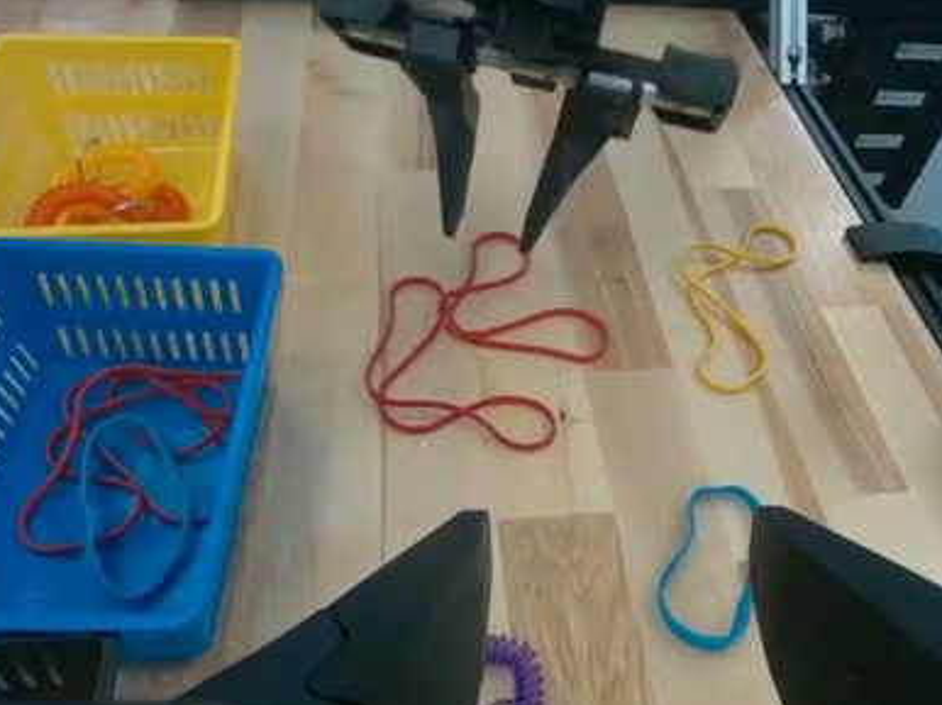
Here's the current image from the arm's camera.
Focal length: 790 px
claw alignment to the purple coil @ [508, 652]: 1.1 inches to the left, 4.4 inches down
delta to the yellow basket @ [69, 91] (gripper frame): 10.2 inches to the left, 2.7 inches up, 12.9 inches forward
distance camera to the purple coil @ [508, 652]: 10.4 inches
